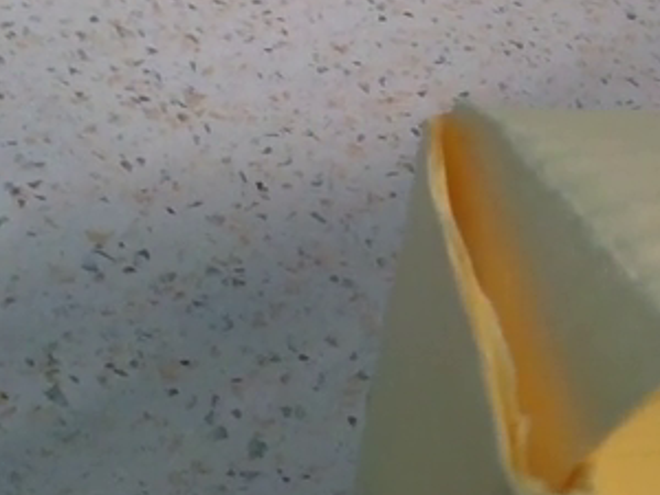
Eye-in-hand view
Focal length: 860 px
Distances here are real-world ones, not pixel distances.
- I'd like to know the distance between pixel (449, 225) and pixel (570, 454).
- 2.5 cm
- Which is closest to the camera between pixel (93, 137) and pixel (449, 225)?
- pixel (449, 225)
- Let me know whether pixel (390, 256) is farther from the camera than 9.4 cm. Write 1 for yes and 0 for no.
- 1
- Tell me by how much pixel (144, 463) is farther from the camera than pixel (570, 454).
- 9.8 cm
